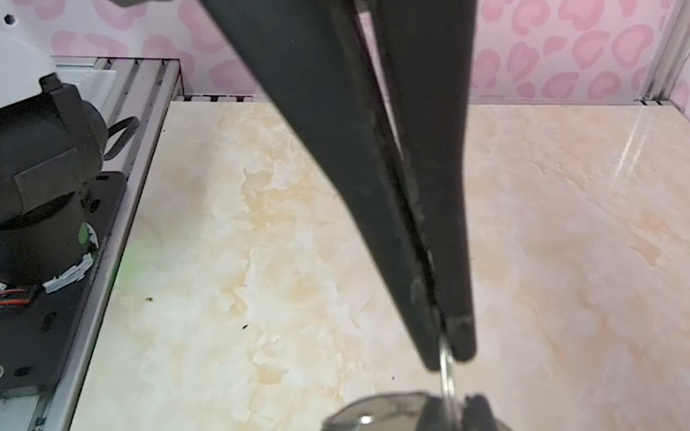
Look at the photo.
**Range to pixel (263, 223)?**
~20.0 inches

**I want the one farther from the camera, pixel (645, 175) or pixel (277, 382).**
pixel (645, 175)

**Going by depth from the camera, is pixel (23, 55) the nearer one relative to pixel (521, 370)? (Y/N)**
Y

